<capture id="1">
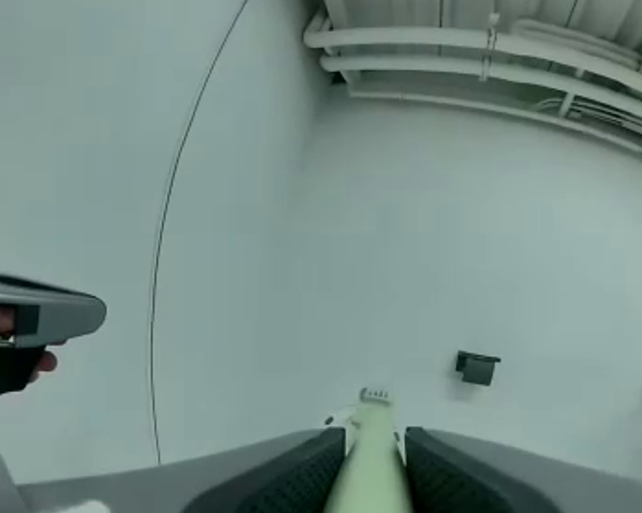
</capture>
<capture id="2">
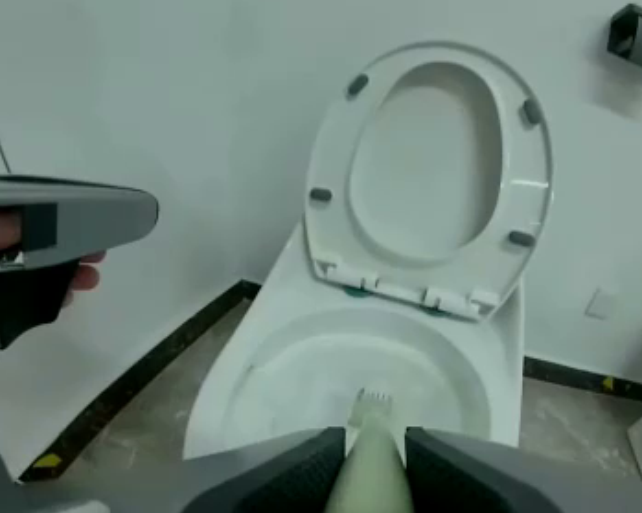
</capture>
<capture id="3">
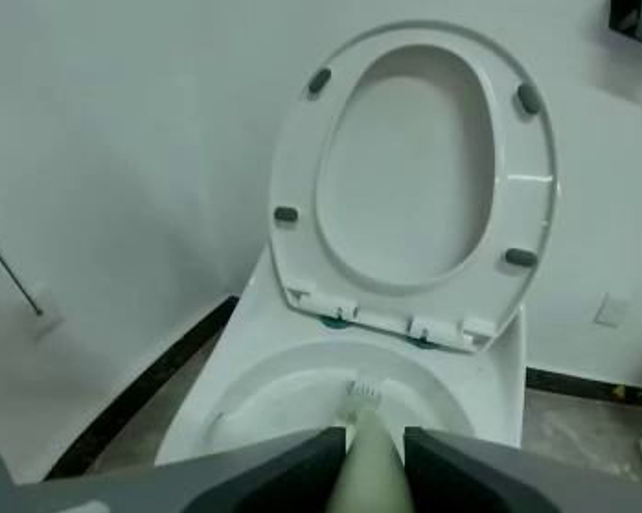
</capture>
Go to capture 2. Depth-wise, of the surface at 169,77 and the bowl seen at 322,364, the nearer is the bowl seen at 322,364.
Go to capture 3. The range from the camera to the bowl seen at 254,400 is 0.36 m.
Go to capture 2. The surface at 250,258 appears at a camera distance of 1.02 m.
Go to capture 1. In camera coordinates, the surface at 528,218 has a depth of 1.20 m.
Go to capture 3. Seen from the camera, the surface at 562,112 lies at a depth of 0.42 m.
